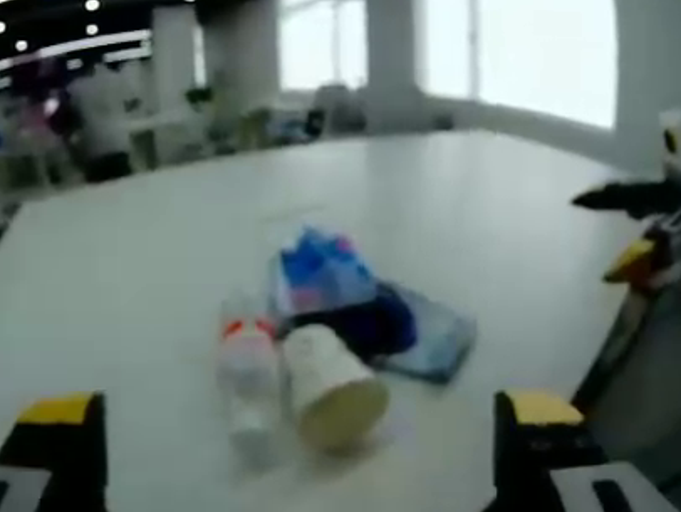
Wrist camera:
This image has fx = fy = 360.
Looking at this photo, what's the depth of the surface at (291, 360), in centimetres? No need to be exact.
26 centimetres.
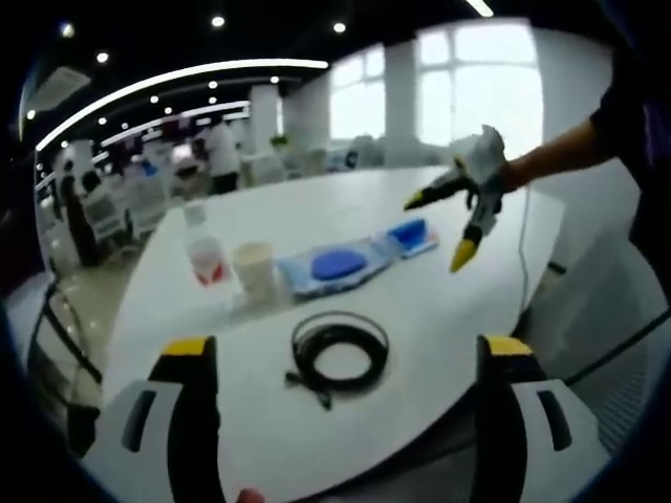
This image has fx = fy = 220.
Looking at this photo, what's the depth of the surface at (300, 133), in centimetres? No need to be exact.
529 centimetres.
